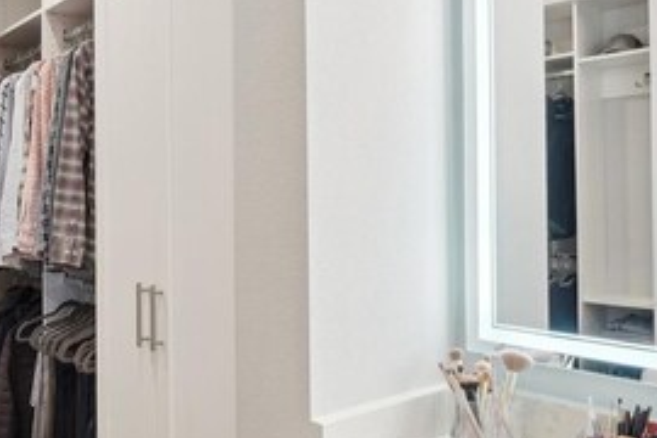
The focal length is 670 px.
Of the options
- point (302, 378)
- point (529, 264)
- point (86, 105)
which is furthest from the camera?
point (86, 105)

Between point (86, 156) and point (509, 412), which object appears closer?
point (509, 412)

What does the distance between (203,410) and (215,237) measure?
40 centimetres

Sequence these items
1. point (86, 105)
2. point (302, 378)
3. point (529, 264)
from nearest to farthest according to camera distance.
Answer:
point (302, 378) < point (529, 264) < point (86, 105)

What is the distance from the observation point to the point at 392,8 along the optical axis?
1.45m

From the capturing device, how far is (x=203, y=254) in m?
1.50

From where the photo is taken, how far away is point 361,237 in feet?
4.47

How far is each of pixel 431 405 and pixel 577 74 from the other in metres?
0.75

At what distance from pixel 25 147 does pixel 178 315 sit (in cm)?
100

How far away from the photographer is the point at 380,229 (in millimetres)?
1410

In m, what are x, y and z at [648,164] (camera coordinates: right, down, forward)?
(0.59, -0.10, 1.42)

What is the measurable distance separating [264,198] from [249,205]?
47 mm

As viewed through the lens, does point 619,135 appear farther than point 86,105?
No

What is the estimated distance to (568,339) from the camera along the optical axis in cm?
148

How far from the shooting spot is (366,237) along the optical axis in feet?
4.51

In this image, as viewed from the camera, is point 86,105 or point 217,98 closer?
point 217,98

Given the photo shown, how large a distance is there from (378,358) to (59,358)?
1137 millimetres

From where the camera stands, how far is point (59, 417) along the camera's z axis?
81.1 inches

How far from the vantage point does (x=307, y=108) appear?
1.26m

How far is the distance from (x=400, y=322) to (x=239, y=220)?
40cm

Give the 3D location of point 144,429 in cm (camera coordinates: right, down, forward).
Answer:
(-47, 54, 165)

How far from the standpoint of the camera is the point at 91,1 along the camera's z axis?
7.18 feet

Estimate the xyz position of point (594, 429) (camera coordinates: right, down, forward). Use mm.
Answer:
(487, 401, 1392)
